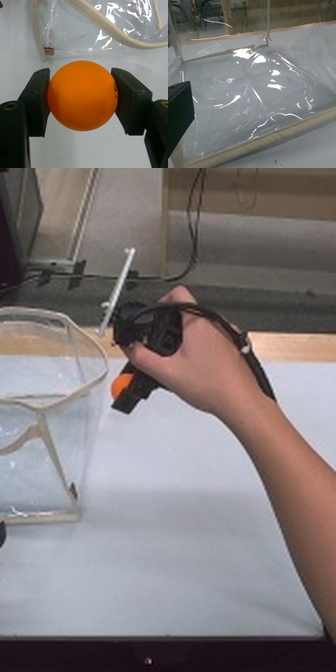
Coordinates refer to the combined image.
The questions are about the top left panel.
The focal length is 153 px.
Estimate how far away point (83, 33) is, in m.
0.313
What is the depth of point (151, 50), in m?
0.299
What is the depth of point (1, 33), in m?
0.328
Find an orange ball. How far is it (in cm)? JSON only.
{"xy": [82, 95], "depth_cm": 8.5}
